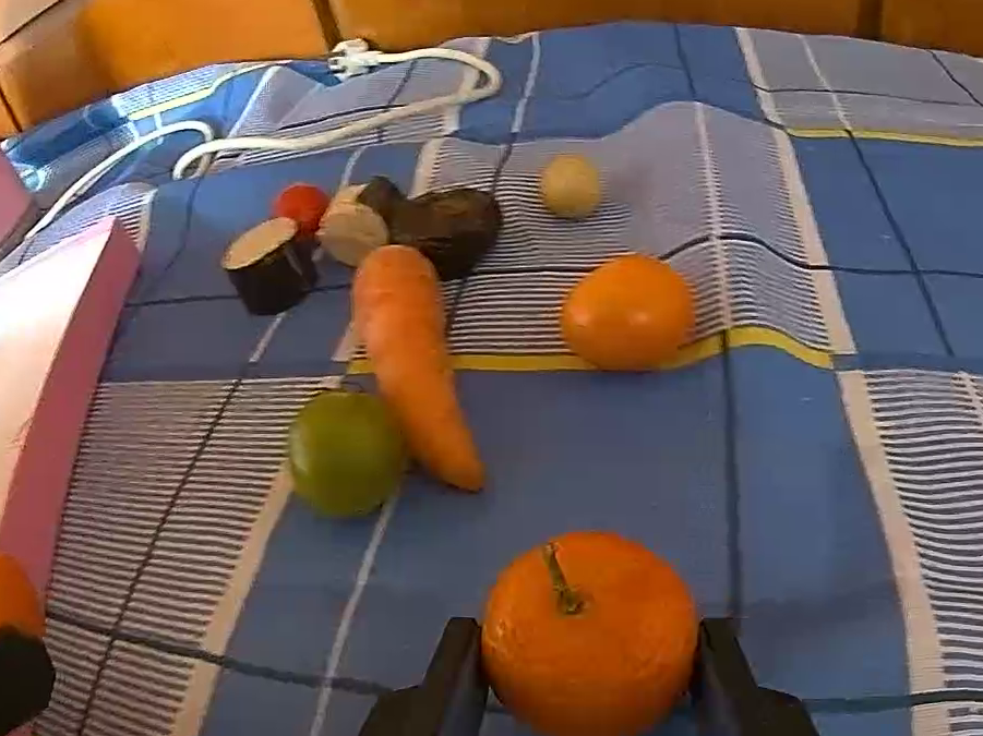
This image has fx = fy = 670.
### Is the claim 'the green fruit at (343,445) is nearer the camera than the red tomato at (301,198)' false?
No

### If the two objects were slid sideways until they lined up along the camera's line of sight, which would block the other from view, the green fruit at (343,445) or the red tomato at (301,198)?
The green fruit

### A caption banner slides in from one edge of the photo. From which edge, bottom or top, must it come to cover the green fruit at (343,445) before the carrot?
Bottom

